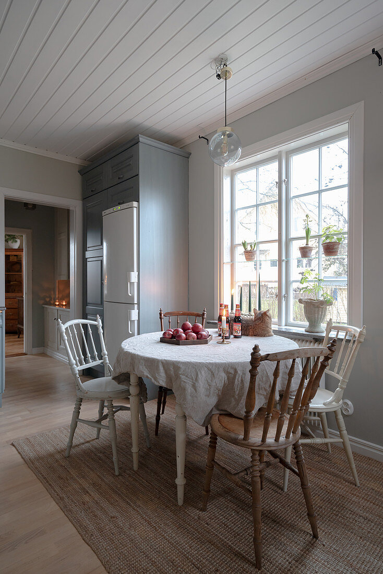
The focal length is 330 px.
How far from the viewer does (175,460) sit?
2166 millimetres

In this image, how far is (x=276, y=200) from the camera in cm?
300

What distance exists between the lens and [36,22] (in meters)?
2.01

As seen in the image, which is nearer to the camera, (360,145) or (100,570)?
(100,570)

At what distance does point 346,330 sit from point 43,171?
3.69 m

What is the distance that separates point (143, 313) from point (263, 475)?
1904 millimetres

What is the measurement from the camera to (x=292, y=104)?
9.01ft

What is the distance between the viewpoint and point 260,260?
316cm

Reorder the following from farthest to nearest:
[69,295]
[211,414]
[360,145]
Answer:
[69,295] > [360,145] > [211,414]

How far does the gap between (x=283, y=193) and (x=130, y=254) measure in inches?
60.7

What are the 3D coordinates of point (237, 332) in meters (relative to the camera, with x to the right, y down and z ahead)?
(0.32, 0.32, 2.35)

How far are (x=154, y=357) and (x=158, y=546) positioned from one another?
819 millimetres

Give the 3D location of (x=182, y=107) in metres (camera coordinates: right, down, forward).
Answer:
(-0.08, -1.63, 3.03)

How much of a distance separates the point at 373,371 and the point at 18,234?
5.45 meters

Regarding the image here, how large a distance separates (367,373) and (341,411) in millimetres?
350

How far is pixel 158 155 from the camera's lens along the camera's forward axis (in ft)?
11.3

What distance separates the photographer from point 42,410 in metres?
3.07

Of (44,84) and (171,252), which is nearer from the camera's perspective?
(44,84)

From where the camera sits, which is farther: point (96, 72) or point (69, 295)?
point (69, 295)

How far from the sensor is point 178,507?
5.60ft

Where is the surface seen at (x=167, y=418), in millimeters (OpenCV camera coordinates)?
(-209, 1129, 2877)

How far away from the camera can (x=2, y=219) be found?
3650 mm

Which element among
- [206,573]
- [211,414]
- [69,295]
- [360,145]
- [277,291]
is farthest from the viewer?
[69,295]
